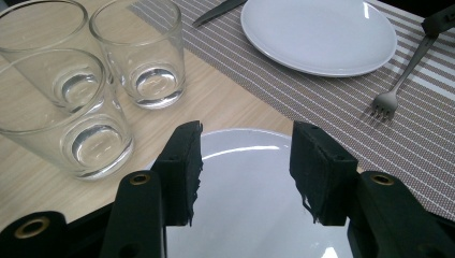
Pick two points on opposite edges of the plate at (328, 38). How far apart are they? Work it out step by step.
Actual size ~ 18.8 cm
Edge pixels: (249, 38), (396, 38)
Size in pixels = 396 - 249 = 147 px
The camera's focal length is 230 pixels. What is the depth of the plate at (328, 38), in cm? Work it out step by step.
Depth = focal length * actual size / size in pixels = 230 * 18.8 / 147 = 29.4 cm
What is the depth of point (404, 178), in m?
0.208
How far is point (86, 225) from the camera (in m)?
0.063
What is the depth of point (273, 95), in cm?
26.0
